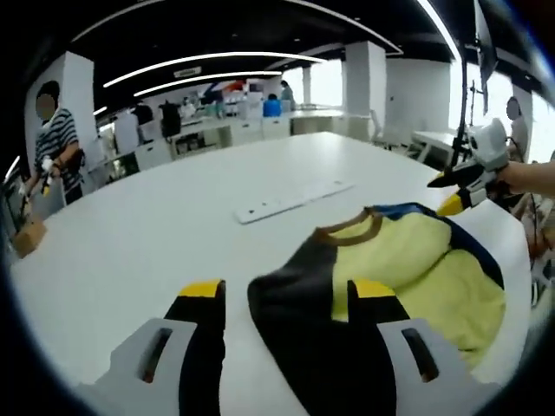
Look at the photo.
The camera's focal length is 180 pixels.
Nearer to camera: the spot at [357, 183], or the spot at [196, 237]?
spot at [196, 237]
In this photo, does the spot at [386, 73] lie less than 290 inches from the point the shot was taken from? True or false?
True.
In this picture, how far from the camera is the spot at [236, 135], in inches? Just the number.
80.1
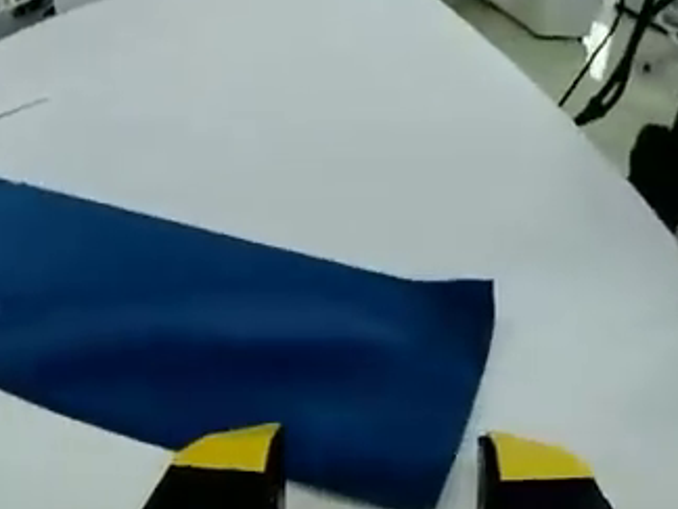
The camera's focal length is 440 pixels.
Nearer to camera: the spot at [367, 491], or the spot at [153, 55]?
spot at [367, 491]
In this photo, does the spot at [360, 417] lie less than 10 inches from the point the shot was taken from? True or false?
True.
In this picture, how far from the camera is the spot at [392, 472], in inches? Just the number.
4.9
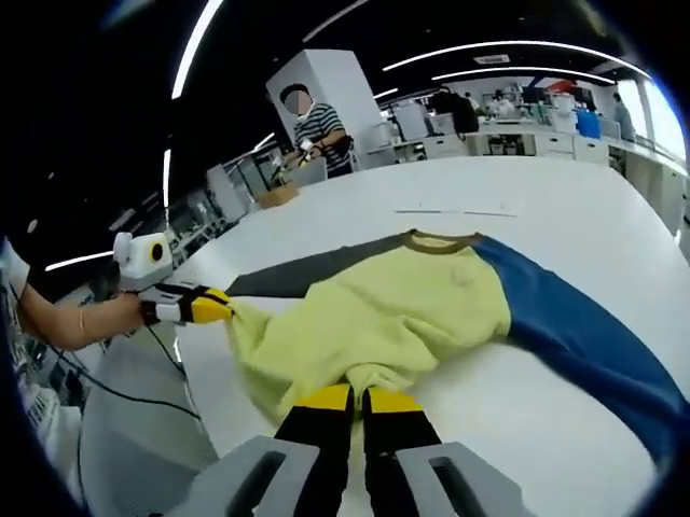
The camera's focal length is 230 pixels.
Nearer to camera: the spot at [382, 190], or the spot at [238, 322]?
spot at [238, 322]
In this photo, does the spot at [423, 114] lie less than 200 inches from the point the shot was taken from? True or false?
True.
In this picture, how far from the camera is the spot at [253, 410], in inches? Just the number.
8.6
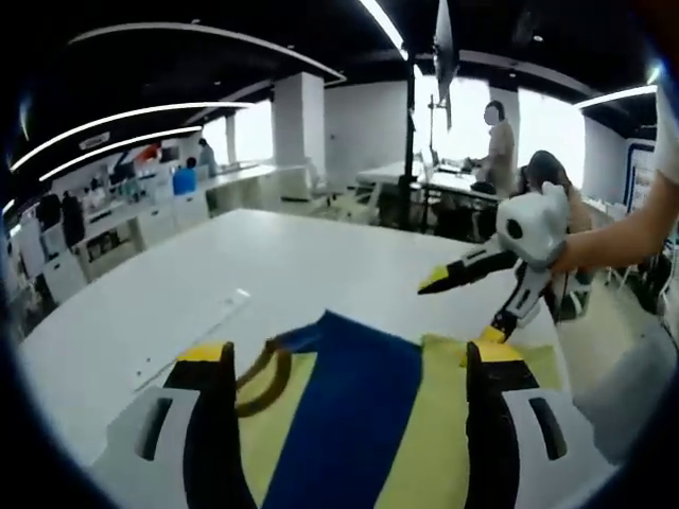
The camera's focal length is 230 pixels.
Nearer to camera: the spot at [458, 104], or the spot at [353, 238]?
spot at [353, 238]
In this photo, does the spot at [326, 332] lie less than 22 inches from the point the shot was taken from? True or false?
True.
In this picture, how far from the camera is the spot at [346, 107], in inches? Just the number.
154.8
